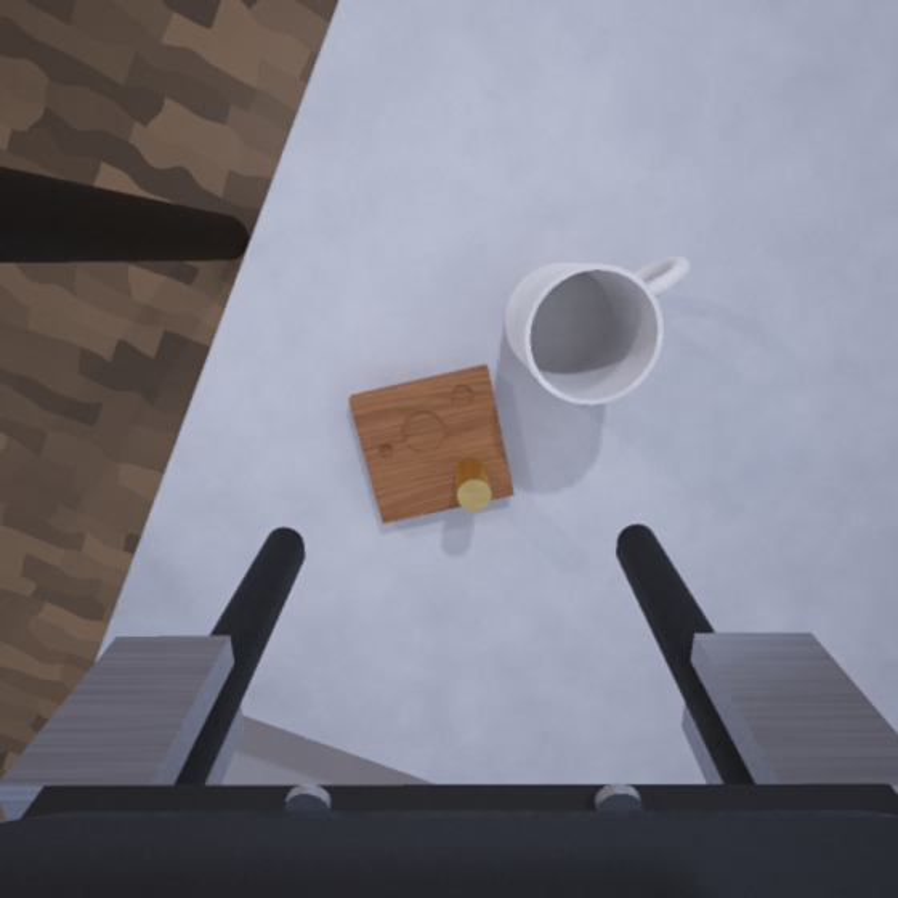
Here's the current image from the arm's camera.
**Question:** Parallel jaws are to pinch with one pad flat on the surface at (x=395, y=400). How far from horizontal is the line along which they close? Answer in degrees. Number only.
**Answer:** 89

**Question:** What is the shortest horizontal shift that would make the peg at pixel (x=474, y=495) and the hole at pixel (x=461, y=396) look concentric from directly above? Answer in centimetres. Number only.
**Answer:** 6

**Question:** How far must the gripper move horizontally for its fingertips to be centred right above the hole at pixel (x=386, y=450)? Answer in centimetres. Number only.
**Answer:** 8

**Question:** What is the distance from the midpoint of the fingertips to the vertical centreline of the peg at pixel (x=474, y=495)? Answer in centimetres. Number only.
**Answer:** 9

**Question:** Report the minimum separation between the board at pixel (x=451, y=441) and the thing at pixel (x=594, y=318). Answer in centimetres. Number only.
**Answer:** 2

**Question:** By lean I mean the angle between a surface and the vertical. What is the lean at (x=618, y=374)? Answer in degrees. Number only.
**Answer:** 0

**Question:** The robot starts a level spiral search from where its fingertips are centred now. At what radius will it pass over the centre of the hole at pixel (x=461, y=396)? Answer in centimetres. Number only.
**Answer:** 3

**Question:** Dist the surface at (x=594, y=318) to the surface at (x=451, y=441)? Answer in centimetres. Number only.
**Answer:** 13

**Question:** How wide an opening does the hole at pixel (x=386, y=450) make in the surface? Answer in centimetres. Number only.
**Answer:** 1

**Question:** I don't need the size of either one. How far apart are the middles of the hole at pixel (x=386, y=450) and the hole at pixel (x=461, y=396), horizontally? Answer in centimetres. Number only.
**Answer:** 7

